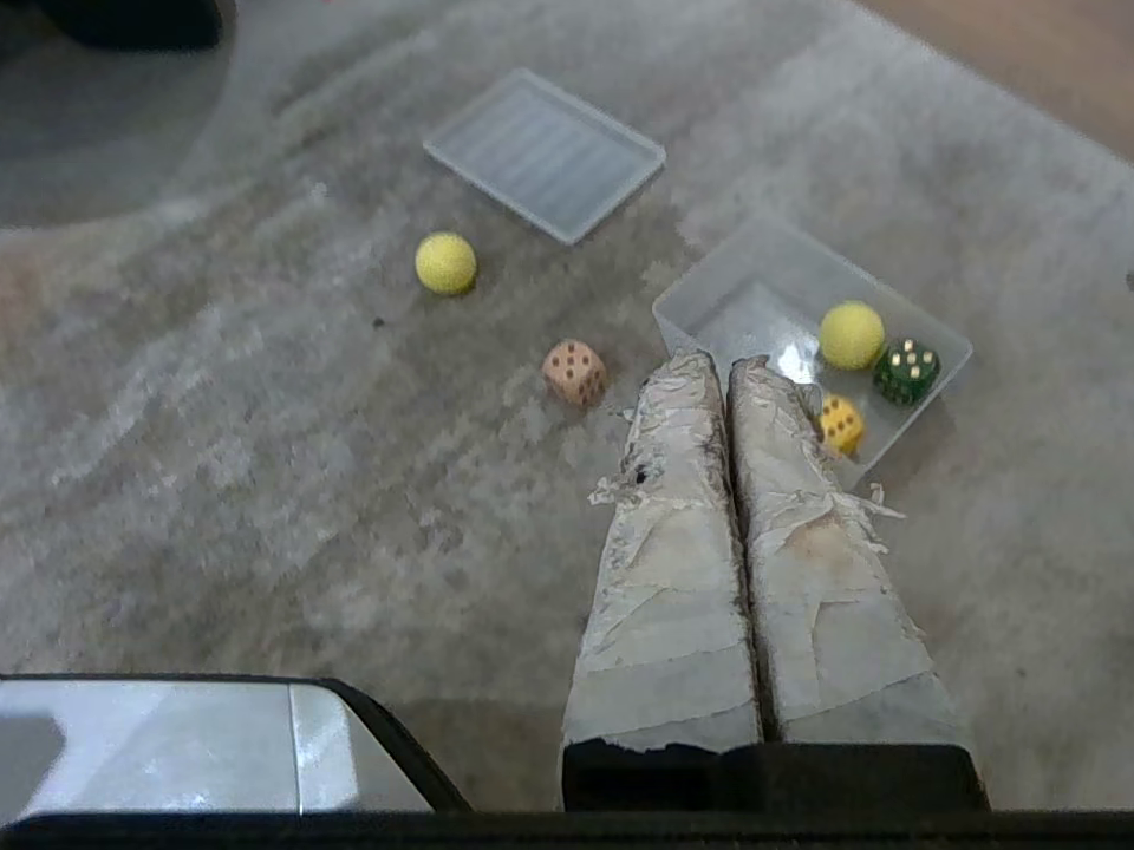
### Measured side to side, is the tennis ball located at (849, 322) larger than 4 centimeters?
Yes.

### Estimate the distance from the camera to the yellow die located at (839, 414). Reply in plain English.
That's 72 centimeters.

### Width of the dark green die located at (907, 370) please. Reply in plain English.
The dark green die located at (907, 370): about 6 centimeters.

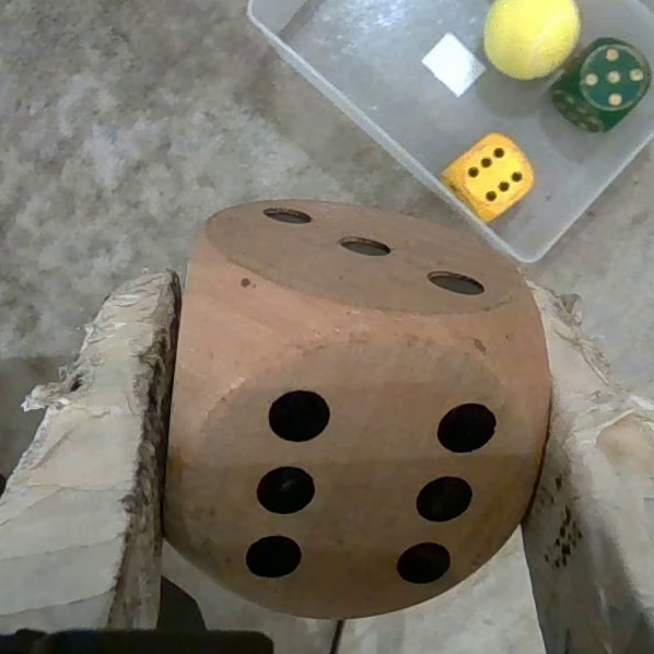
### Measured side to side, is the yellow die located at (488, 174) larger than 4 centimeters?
Yes.

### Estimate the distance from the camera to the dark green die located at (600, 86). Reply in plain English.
That's 49 centimeters.

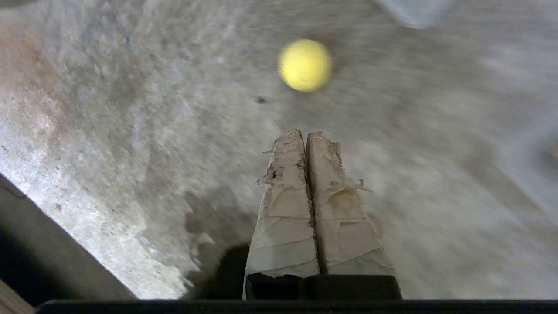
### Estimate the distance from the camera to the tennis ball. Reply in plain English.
That's 35 centimeters.

